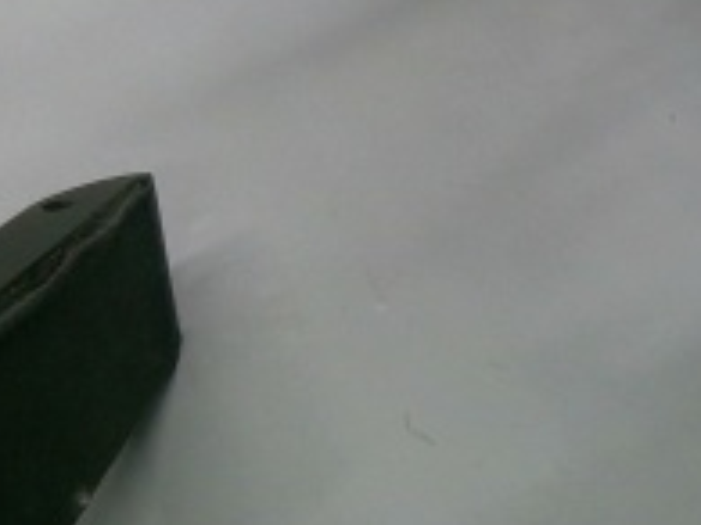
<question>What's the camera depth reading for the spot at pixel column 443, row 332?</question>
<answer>approx. 12.6 cm</answer>
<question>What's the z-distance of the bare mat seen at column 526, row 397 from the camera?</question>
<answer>approx. 12.0 cm</answer>
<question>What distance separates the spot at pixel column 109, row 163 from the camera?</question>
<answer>approx. 14.4 cm</answer>
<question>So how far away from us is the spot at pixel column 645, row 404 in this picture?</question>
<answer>approx. 11.7 cm</answer>
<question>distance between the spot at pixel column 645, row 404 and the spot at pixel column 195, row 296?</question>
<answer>approx. 7.4 cm</answer>
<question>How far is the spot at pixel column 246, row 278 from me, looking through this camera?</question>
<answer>approx. 13.3 cm</answer>
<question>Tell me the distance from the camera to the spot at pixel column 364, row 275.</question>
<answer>approx. 13.1 cm</answer>
